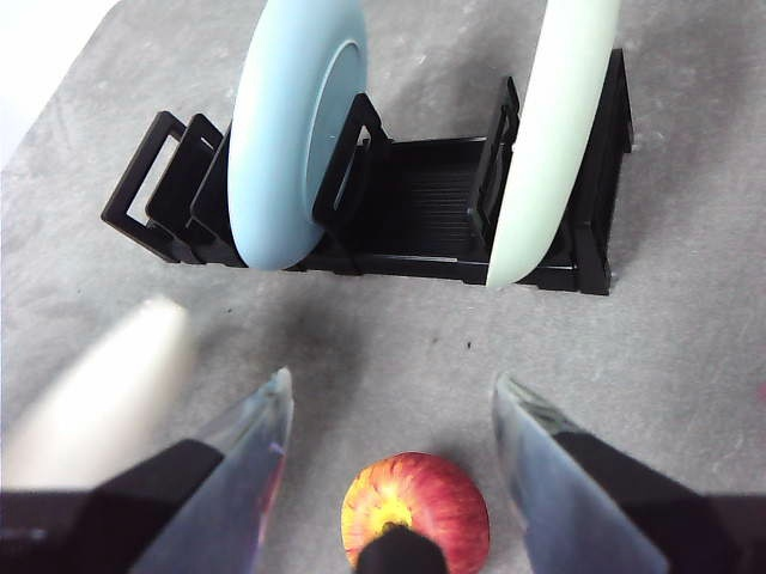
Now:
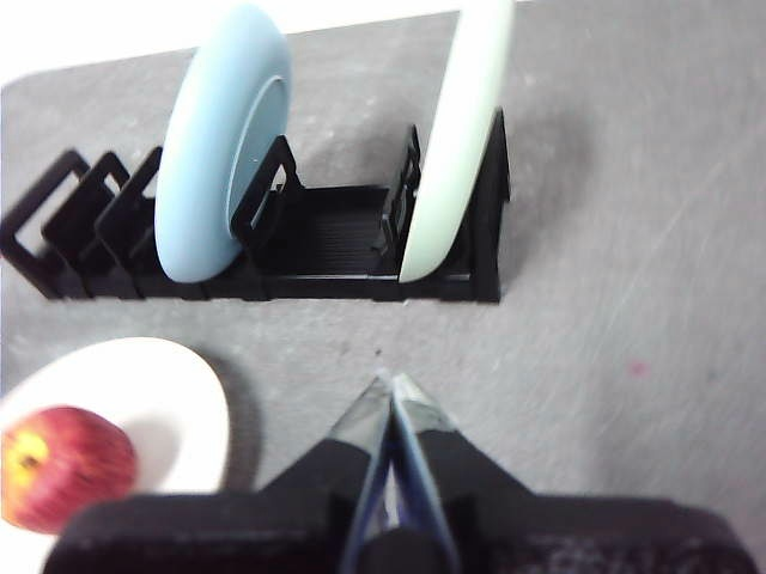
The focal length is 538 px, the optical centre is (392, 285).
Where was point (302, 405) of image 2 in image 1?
[393, 398]
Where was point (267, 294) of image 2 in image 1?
[358, 270]
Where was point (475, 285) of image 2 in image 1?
[578, 277]
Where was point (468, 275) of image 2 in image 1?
[570, 267]
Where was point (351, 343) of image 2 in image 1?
[441, 332]
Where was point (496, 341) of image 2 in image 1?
[599, 343]
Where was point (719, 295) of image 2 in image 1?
out of view
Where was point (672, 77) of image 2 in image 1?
out of view
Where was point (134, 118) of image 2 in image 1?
[225, 47]
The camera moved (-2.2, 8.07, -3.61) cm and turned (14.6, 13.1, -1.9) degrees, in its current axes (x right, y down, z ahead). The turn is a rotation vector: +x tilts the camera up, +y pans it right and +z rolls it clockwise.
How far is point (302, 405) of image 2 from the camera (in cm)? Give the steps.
In image 1: (393, 398)
Lens distortion: small
Without the rotation = (393, 398) rotated by (-14.6, -13.1, 1.9) degrees = (254, 557)
Shift in y = 557 - 405 = 152 px
Pixels from centre = 557 - 285 = 272 px
Depth = (focal length * move down - pixels from centre * move ahead) / shift = (538 * 8.07 - 272 * (-3.61)) / 152 = (4341.66 - (-981.92)) / 152 = 5323.58 / 152 = 35.0 cm
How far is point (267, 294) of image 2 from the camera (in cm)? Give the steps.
In image 1: (358, 270)
Lens distortion: small
Without the rotation = (358, 270) rotated by (-14.6, -13.1, 1.9) degrees = (225, 409)
Shift in y = 409 - 294 = 115 px
Pixels from centre = 409 - 285 = 124 px
Depth = (focal length * move down - pixels from centre * move ahead) / shift = (538 * 8.07 - 124 * (-3.61)) / 115 = (4341.66 - (-447.64)) / 115 = 4789.3 / 115 = 41.6 cm
